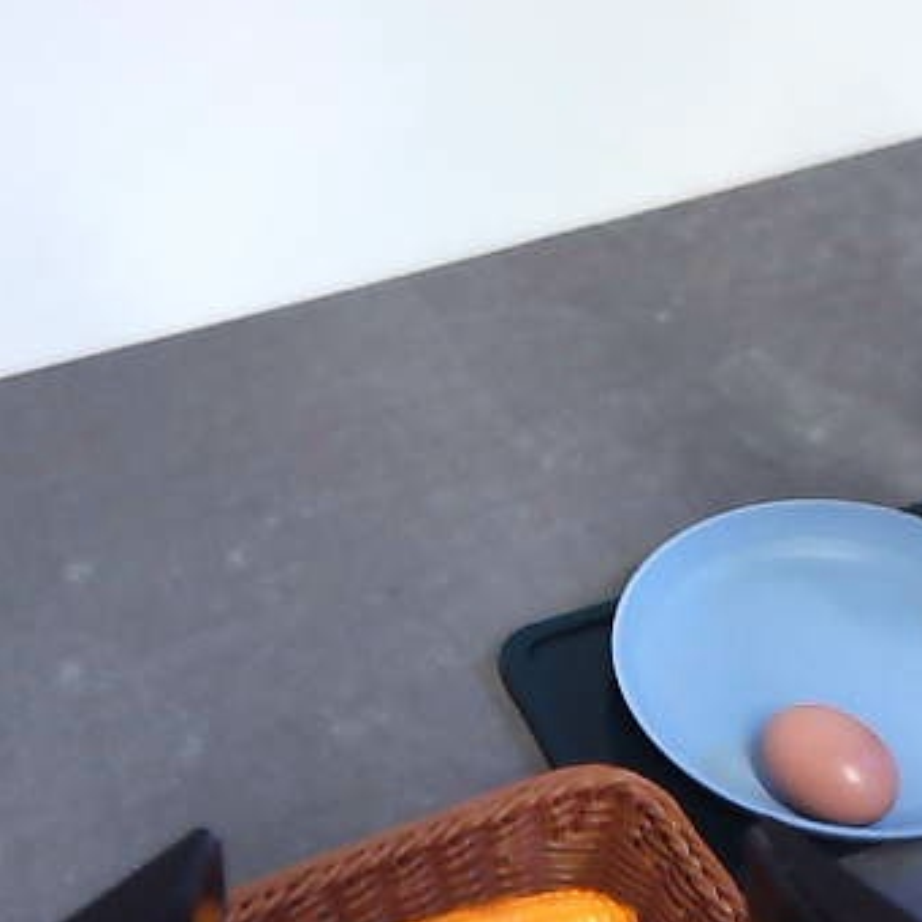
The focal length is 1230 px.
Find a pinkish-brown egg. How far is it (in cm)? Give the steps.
Position in the image: (828, 763)
Edges: (763, 764), (896, 764)
Apparent size = 896 − 763 = 133 px
Actual size ≈ 5.4 cm
Distance = focal length × actual size / apparent size = 1230 × 5.4 / 133 = 49.9 cm
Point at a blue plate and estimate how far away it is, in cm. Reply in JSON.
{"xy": [814, 600], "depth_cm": 62.5}
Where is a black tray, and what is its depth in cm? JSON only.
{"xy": [557, 663], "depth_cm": 59.9}
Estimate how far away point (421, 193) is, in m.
0.852
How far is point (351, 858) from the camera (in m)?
0.448
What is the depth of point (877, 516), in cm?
64.1
